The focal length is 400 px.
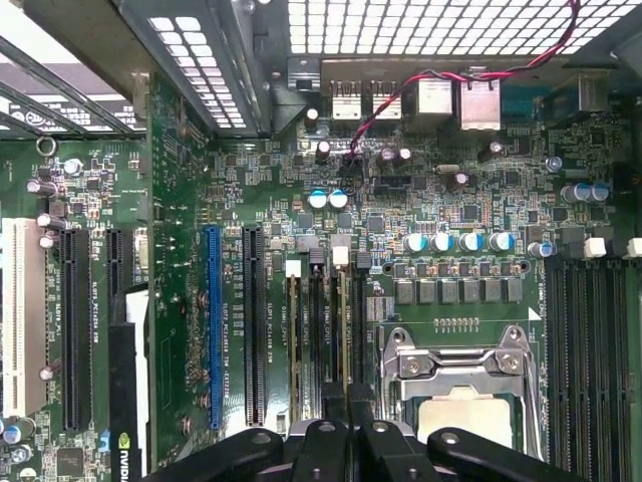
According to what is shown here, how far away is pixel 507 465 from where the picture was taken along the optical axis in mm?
96

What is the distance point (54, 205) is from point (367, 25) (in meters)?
0.16

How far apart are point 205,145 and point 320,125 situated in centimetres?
5.4

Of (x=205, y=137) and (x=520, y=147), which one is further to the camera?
(x=520, y=147)

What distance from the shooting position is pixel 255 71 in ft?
0.44

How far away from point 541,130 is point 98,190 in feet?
0.70

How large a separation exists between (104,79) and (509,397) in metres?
0.21

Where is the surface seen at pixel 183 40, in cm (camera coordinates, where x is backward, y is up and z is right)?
(-10.2, 5.3, -3.5)

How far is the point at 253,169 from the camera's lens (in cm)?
18.8

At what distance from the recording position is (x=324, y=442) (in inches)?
4.23

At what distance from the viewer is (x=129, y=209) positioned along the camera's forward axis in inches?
7.30

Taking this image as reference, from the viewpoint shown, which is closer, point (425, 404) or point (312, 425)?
point (312, 425)

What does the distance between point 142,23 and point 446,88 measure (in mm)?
118

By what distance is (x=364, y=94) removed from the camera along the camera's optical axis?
177 mm

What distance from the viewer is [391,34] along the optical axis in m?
0.14

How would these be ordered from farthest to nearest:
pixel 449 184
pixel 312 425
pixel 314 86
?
pixel 449 184
pixel 314 86
pixel 312 425

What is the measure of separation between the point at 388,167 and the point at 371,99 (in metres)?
0.03

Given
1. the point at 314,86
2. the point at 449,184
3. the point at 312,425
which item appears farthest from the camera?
the point at 449,184

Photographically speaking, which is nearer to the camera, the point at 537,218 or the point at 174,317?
the point at 174,317

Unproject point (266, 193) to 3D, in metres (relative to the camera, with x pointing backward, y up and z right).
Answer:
(-0.188, 0.025, -0.025)

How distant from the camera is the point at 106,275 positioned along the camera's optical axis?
7.25 inches

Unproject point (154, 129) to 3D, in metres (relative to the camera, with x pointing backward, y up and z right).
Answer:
(-0.121, 0.036, -0.050)

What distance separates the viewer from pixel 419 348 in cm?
18.7
